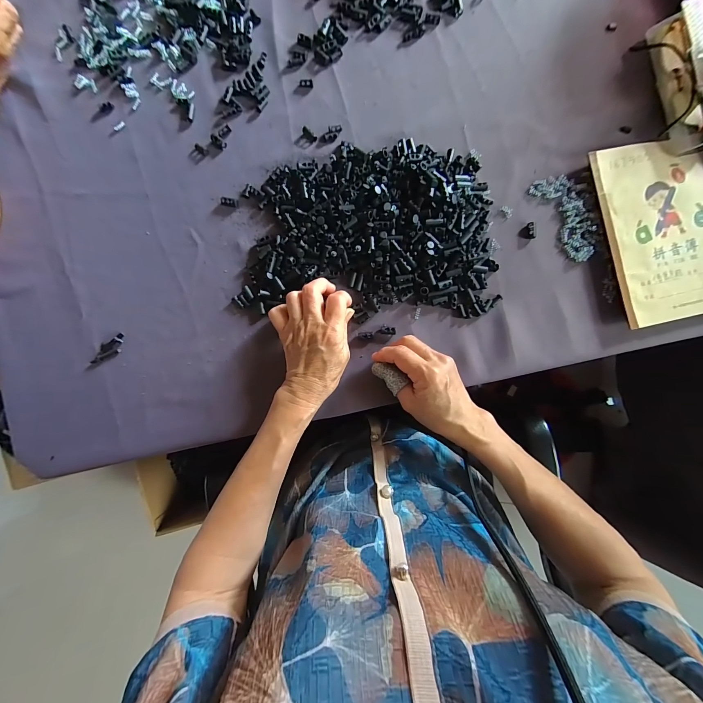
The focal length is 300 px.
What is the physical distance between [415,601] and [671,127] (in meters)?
0.56

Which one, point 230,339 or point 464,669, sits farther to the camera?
point 230,339

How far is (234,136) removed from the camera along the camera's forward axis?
0.36 meters

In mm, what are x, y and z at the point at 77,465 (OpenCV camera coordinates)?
(-329, 136, 359)

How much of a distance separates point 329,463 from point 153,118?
470 mm

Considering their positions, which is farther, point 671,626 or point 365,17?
point 365,17

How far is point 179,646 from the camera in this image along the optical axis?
21.7 cm

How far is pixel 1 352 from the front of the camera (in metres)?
0.37

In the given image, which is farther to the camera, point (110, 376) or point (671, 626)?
point (110, 376)

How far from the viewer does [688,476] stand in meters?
0.46

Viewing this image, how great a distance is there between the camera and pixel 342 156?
34.6 cm

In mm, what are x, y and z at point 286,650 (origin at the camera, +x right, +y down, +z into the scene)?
(-36, 165, 165)

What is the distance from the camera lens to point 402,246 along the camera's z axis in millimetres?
342

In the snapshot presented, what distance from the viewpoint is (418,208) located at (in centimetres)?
33.9

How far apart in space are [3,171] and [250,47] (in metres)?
0.34

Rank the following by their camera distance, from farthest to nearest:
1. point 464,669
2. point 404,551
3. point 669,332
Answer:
point 669,332 > point 404,551 > point 464,669

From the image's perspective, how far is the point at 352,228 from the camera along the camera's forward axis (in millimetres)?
338

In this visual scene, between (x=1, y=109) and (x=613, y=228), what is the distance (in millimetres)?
746

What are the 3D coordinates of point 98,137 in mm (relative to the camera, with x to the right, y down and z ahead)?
(-309, -261, 364)

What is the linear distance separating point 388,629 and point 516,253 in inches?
14.91

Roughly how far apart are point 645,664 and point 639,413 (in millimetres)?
517

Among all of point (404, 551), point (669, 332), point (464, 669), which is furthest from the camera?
point (669, 332)

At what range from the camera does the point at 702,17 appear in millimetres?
323
